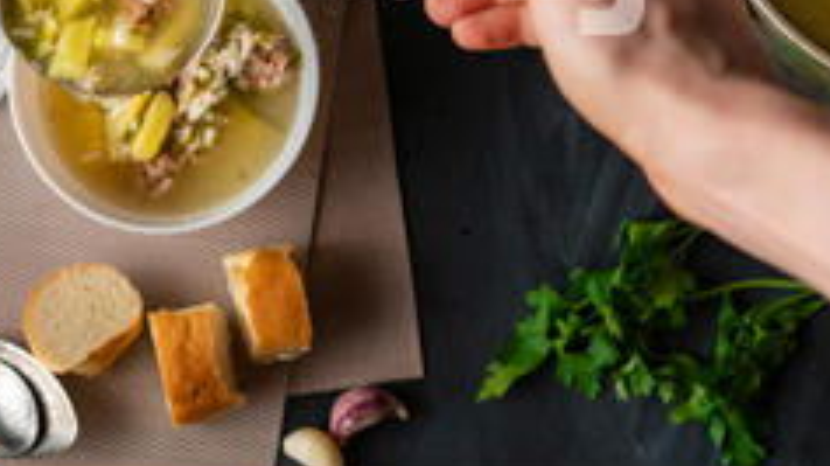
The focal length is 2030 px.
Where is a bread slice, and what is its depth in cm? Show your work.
Position in the image: (194, 362)
Endpoints: (183, 310), (204, 422)
Span in the image = √((204 − 183)² + (422 − 310)²) = 114 px
True span ≈ 5.2 cm
Distance = focal length × true span ÷ span in the image = 2030 × 5.2 ÷ 114 = 92.6 cm
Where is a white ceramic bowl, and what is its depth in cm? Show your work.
Position in the image: (183, 222)
Endpoints: (40, 176), (316, 75)
Span in the image = √((316 − 40)² + (176 − 75)²) = 294 px
True span ≈ 13.5 cm
Distance = focal length × true span ÷ span in the image = 2030 × 13.5 ÷ 294 = 93.2 cm
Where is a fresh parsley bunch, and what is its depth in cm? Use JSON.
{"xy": [649, 327], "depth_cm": 95.8}
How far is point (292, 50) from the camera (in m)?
0.94
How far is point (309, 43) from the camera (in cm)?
94.4
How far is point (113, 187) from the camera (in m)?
0.94
